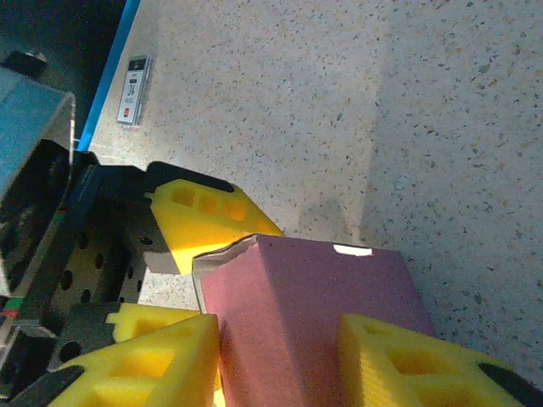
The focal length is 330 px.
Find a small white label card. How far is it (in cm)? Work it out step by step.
Location: (133, 89)
Edge pixels: (126, 125), (140, 57)
Apparent size = sqrt((140 - 126)**2 + (125 - 57)**2) = 69 px
Real size ~ 8.7 cm
Distance from the camera = focal length * real size / apparent size = 330 * 8.7 / 69 = 41.6 cm
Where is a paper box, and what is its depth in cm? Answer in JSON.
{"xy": [314, 305], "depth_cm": 9.9}
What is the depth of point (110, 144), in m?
0.469
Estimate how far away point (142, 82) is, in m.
0.405
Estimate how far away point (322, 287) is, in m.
0.109
